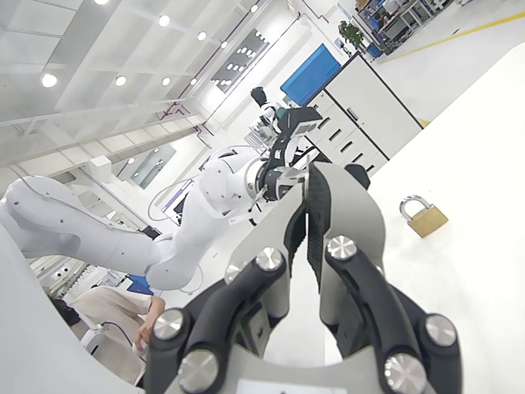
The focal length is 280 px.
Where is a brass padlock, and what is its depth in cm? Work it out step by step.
Pixel: (429, 218)
Endpoints: (409, 226), (431, 204)
Apparent span = √((431 − 409)² + (226 − 204)²) = 31 px
Real span ≈ 4.0 cm
Depth = focal length × real span / apparent span = 280 × 4.0 / 31 = 36.1 cm
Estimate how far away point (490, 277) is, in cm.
26.7
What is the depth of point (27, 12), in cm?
252.2
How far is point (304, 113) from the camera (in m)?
0.399
